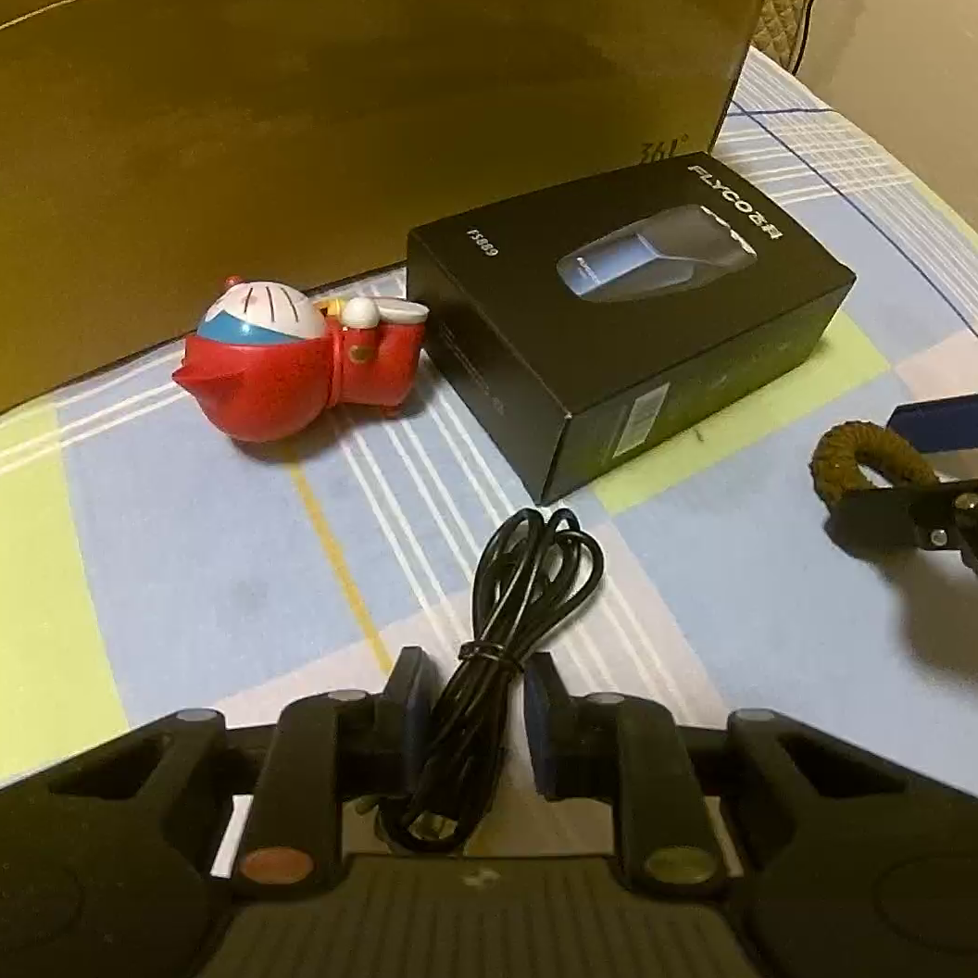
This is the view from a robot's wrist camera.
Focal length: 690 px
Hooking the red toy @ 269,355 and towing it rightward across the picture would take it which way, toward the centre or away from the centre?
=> toward the centre
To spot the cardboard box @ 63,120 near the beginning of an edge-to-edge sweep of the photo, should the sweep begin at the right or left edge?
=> left
